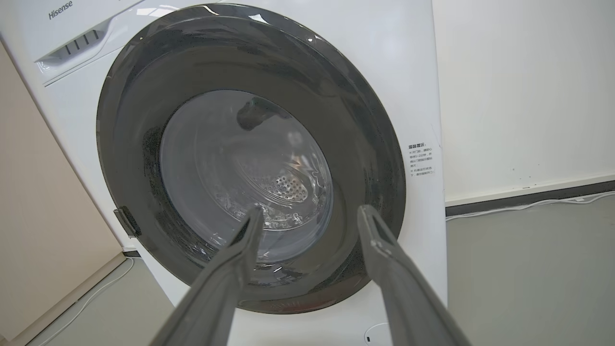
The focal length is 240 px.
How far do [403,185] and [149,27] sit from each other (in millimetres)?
334

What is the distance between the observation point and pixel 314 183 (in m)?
0.343

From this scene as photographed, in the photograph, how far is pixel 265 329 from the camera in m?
0.494

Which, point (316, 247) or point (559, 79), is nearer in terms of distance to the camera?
point (316, 247)

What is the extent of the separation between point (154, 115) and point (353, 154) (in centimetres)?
25.4

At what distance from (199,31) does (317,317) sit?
49.1cm

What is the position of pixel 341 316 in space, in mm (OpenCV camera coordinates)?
(65, 268, 440)

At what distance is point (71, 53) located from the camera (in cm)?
28.5

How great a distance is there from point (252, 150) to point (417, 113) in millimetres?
234

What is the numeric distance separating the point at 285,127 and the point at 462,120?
571 millimetres

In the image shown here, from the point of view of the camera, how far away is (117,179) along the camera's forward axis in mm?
340

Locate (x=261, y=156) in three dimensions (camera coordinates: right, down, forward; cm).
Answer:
(-7.2, -2.7, 36.4)

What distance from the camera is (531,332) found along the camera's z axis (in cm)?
46.3

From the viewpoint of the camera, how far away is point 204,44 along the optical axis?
24.0cm

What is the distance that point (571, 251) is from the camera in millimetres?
591

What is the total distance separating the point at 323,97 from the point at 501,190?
0.757 m

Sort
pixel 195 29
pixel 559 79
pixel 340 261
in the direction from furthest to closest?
pixel 559 79 > pixel 340 261 > pixel 195 29

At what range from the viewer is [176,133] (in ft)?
1.091

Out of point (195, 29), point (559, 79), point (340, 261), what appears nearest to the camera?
point (195, 29)

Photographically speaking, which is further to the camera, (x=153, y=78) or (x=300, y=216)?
(x=300, y=216)

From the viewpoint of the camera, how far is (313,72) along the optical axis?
0.795 ft

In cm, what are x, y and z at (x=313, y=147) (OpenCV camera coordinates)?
(0.8, -3.4, 30.9)
